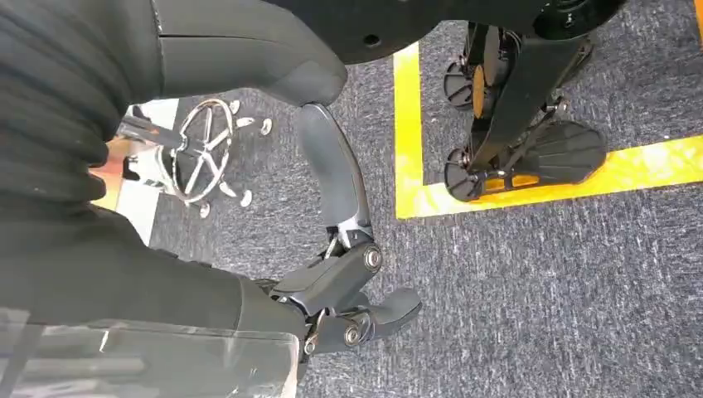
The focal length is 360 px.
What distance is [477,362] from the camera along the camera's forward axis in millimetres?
572

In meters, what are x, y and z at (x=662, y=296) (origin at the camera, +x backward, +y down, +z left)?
(-0.460, 0.123, -0.402)

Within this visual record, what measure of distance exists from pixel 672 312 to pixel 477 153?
1.034 feet

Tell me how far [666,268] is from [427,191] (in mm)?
362

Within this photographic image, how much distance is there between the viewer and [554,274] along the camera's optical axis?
1.745ft

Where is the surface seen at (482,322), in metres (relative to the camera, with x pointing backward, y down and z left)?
(-0.578, 0.195, -0.211)

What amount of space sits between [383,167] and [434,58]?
0.243 meters

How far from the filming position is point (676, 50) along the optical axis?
0.492 meters

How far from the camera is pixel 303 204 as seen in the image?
86.9 centimetres

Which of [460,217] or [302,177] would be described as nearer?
[460,217]

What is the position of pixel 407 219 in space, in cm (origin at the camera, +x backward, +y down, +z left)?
(-69.2, 3.4, -10.6)

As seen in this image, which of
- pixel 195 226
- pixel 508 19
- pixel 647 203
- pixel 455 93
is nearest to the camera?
pixel 508 19

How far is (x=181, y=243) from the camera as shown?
1.125 m

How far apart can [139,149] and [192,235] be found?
293mm

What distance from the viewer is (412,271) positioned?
0.665 m

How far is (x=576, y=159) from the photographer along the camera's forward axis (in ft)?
1.733

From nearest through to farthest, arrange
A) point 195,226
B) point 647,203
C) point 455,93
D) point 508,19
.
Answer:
point 508,19 < point 647,203 < point 455,93 < point 195,226

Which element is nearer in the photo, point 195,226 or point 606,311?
point 606,311

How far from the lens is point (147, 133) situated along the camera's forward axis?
0.907 metres

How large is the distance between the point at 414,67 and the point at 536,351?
1.856 feet

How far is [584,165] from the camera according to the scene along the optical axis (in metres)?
0.522

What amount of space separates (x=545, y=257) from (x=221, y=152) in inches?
34.64
